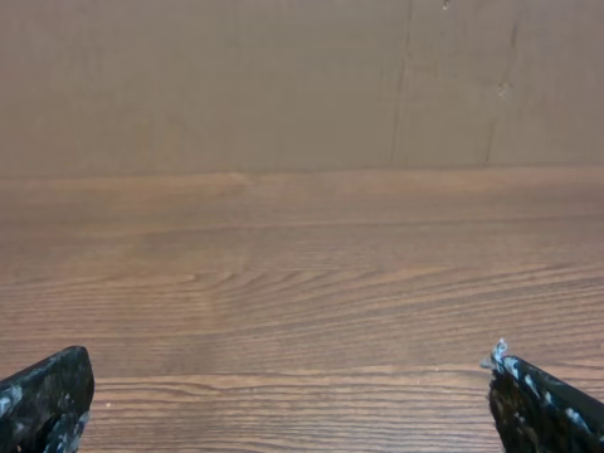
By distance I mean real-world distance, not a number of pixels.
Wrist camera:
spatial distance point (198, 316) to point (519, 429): 30.0 cm
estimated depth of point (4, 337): 33.1 cm
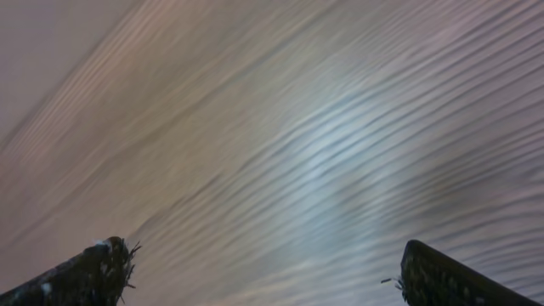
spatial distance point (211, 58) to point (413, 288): 29.1 cm
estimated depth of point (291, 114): 27.3 cm
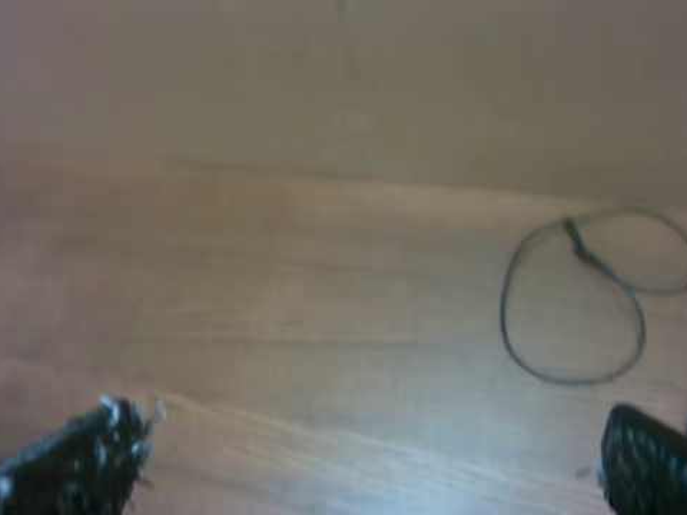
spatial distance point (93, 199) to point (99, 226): 6.9 cm
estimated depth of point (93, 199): 81.3 cm
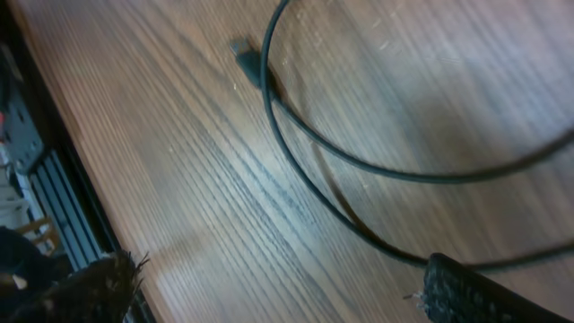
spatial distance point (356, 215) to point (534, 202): 8.7 cm
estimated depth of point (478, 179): 14.7 cm
